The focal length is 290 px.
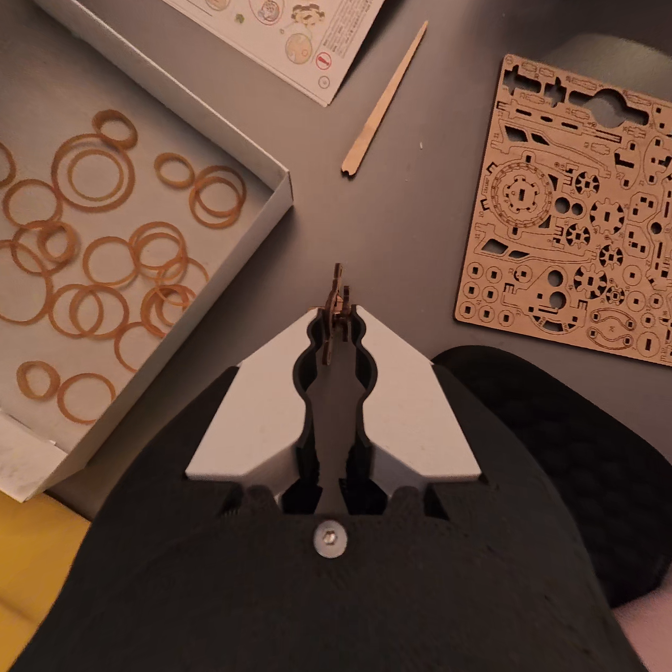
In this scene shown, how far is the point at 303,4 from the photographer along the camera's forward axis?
162mm

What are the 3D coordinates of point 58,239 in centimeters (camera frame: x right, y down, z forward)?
(-14.8, -5.1, 15.8)

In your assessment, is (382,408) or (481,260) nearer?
(382,408)

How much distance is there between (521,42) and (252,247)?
211mm

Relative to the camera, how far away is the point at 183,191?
0.536 feet

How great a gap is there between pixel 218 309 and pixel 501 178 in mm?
186

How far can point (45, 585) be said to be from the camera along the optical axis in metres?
0.119

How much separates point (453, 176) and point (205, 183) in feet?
0.477

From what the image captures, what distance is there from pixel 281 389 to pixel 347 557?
47 mm

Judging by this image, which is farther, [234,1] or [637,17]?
[637,17]

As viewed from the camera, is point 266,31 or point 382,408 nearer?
point 382,408

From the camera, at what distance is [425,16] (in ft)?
0.576

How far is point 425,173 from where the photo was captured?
17.5 cm

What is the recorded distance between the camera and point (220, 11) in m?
0.164

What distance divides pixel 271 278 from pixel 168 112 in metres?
0.107

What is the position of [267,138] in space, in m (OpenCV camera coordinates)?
(-0.039, -0.113, 0.168)

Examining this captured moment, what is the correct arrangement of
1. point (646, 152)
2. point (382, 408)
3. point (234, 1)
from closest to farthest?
1. point (382, 408)
2. point (234, 1)
3. point (646, 152)

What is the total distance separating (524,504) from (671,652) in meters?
0.204

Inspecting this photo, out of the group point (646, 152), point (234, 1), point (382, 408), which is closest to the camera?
point (382, 408)

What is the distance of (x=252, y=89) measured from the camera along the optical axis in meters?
0.168

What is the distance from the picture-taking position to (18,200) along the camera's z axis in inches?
6.16

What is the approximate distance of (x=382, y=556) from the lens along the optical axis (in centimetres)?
4.8

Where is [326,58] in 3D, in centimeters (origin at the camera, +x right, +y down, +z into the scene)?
(-0.5, -15.8, 16.7)
